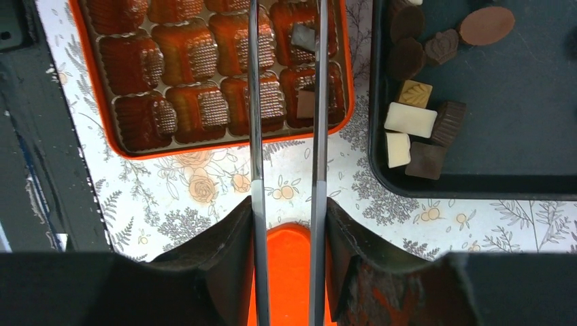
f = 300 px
**How much farther from the viewer is the spot at column 167, row 189 than the spot at column 128, row 21? No need to be exact. Tell me briefly.**
71 millimeters more distance.

**The spot at column 241, row 150 is less than 350 millimeters from camera, true?**
yes

**I'm trying to tell which is farther from the camera, the spot at column 469, row 209 or the spot at column 414, row 60. Tell me briefly.**
Looks like the spot at column 469, row 209.

